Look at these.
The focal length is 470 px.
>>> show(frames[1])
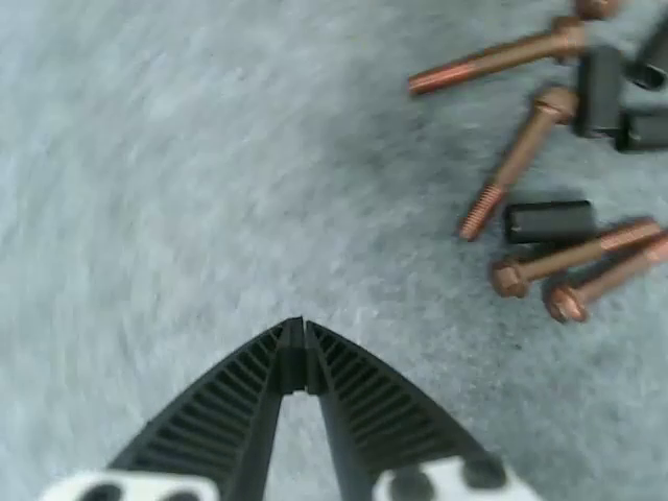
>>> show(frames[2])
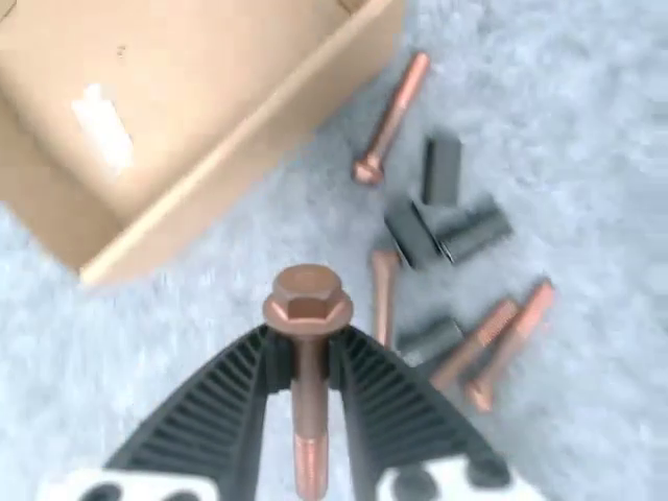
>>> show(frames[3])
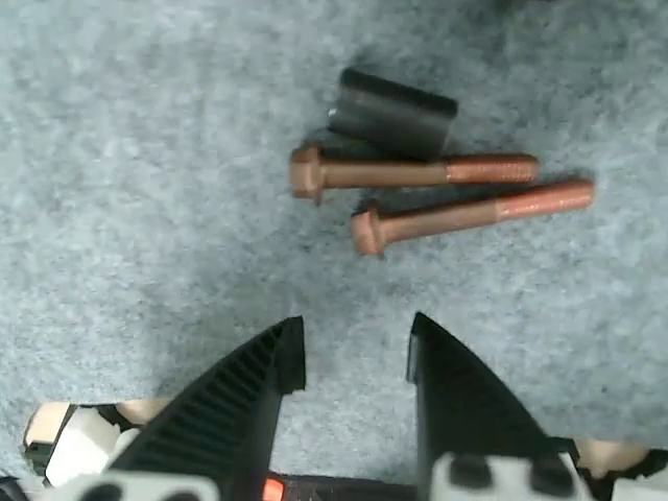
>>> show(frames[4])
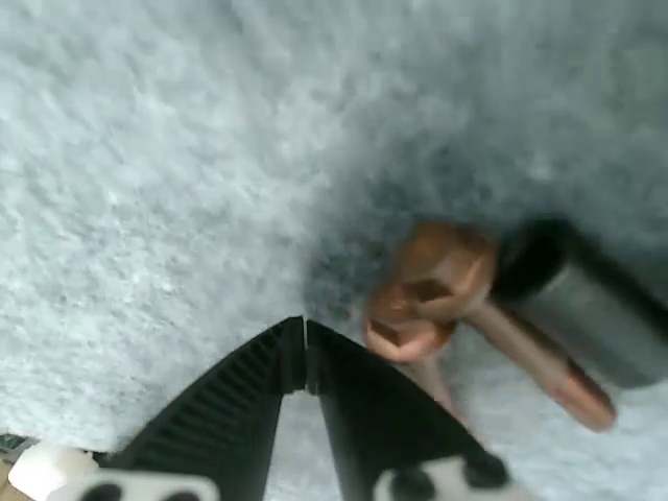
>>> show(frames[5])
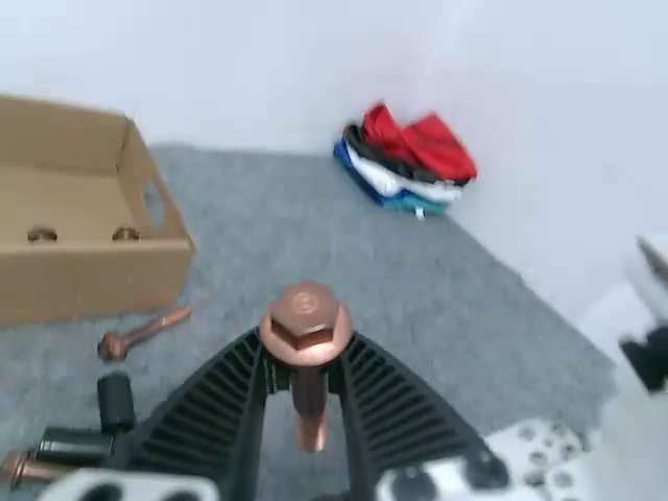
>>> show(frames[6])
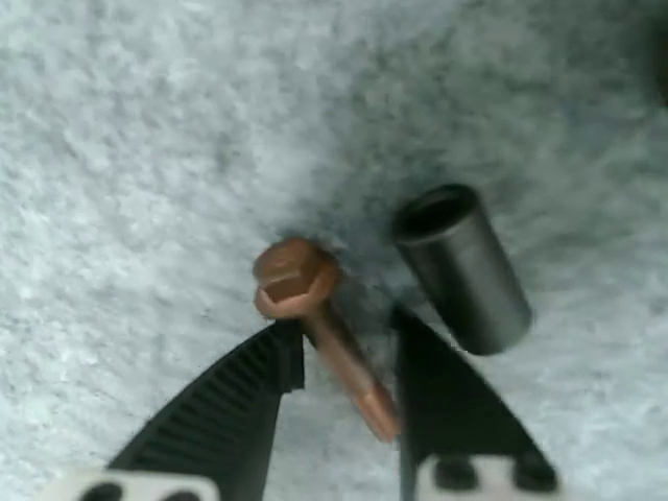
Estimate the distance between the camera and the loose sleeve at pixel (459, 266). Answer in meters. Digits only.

0.090

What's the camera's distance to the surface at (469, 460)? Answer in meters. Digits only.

0.076

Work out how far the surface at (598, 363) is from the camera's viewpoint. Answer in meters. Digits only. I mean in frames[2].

0.251

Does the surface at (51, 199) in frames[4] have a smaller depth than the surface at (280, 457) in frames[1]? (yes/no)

yes

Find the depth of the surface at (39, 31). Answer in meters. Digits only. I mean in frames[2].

0.219

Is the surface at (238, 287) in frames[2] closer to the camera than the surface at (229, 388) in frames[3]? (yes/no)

no

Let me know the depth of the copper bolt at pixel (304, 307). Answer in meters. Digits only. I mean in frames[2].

0.115

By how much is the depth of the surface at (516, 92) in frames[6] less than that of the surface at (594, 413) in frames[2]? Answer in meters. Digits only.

0.171

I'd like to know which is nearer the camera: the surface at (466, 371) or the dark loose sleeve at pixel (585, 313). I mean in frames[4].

dark loose sleeve at pixel (585, 313)

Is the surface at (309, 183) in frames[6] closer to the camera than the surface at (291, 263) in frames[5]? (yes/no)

yes

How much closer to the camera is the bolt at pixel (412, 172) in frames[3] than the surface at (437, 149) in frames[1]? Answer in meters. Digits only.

0.062

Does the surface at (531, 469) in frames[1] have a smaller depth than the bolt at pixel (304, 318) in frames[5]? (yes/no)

no

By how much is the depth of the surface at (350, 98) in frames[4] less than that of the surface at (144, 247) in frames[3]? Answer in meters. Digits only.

0.084

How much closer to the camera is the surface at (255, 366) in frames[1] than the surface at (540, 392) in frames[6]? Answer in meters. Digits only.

0.020

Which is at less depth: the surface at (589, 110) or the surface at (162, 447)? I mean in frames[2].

surface at (162, 447)

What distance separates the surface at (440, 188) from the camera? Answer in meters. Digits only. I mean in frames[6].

0.098

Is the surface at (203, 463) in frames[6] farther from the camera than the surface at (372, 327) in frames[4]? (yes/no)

no

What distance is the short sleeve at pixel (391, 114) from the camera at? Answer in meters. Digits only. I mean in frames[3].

0.121

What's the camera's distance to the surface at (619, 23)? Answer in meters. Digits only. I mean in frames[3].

0.105

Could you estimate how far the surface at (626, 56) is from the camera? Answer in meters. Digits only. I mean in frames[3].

0.109

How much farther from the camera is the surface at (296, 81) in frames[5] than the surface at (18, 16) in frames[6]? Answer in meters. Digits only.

0.487

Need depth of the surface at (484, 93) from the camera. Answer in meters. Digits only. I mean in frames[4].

0.087

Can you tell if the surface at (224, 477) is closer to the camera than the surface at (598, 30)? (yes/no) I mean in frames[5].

yes

